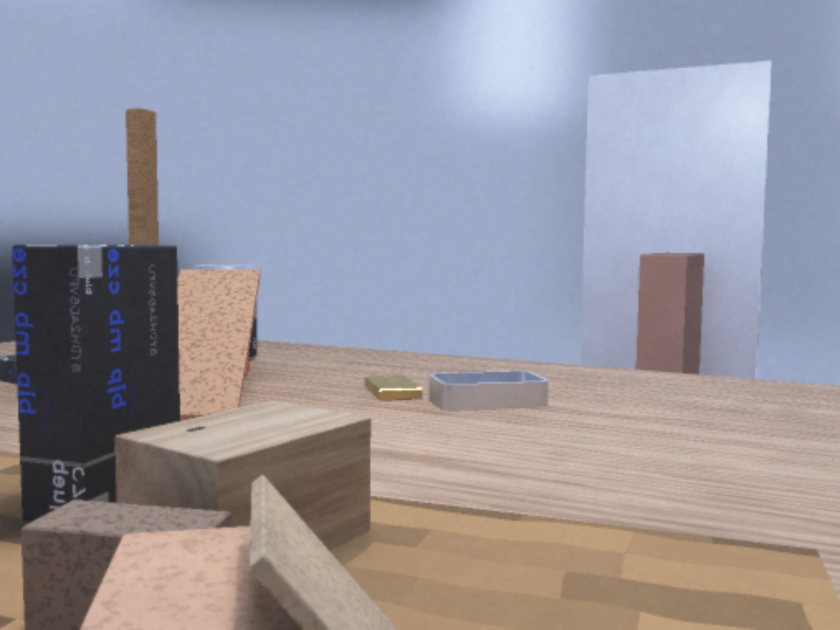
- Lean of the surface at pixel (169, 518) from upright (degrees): 90 degrees
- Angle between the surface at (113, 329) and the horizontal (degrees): 90 degrees
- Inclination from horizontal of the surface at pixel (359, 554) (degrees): 0 degrees
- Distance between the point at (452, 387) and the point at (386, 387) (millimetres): 75 mm
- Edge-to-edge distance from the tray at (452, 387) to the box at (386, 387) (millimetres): 6 mm
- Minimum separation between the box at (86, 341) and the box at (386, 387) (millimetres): 261 mm
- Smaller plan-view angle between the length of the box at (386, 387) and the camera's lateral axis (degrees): 75 degrees
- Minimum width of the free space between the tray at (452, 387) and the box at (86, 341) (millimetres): 259 mm
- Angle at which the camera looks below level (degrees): 5 degrees
